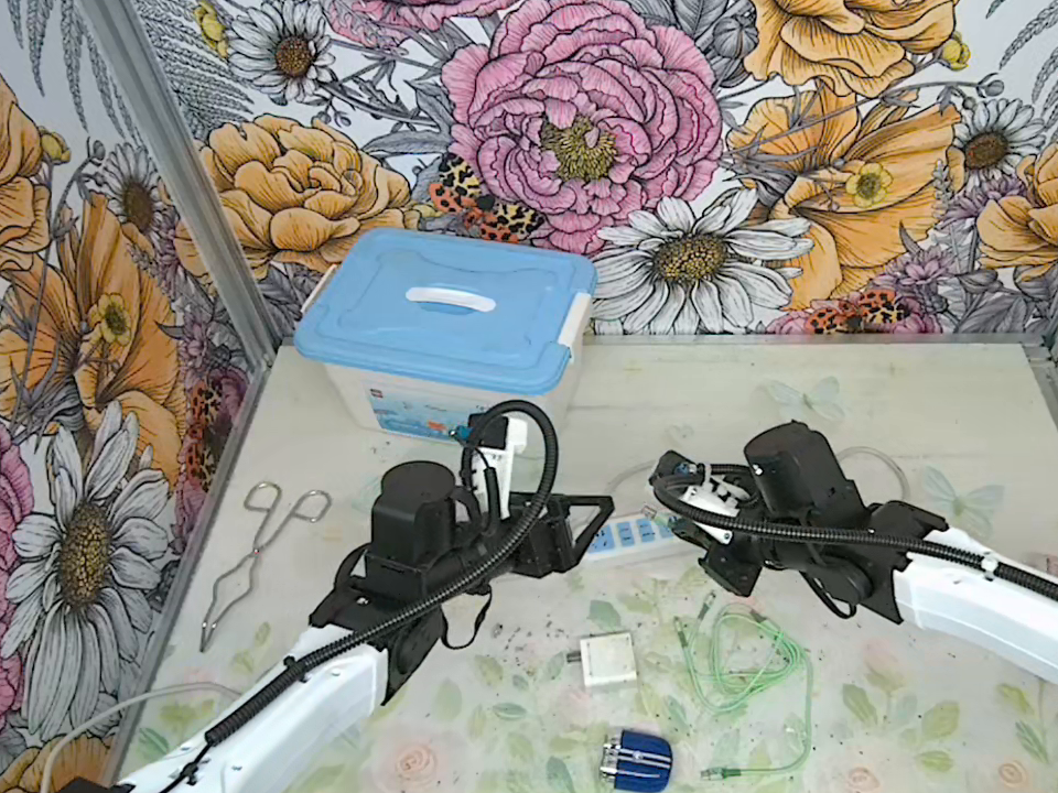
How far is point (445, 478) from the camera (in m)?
0.662
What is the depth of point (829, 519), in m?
0.659
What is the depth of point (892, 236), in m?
1.148
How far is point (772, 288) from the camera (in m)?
1.216
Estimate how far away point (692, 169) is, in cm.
106.7
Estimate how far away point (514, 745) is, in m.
0.871
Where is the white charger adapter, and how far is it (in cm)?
(607, 659), 89.1 cm
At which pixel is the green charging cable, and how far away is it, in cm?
(734, 655), 92.8 cm
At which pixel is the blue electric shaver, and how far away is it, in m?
(633, 760), 0.822 m
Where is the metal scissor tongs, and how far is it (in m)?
(265, 496), 1.066 m
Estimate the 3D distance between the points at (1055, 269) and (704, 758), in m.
0.841
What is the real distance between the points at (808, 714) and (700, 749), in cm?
12.4
